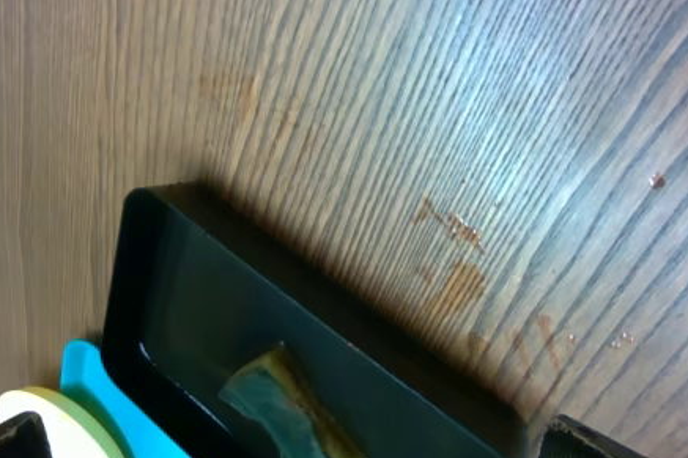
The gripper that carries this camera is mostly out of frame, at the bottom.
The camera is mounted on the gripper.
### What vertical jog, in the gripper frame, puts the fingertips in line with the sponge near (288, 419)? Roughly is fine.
down by 6 inches

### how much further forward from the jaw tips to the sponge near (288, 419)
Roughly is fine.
7 inches

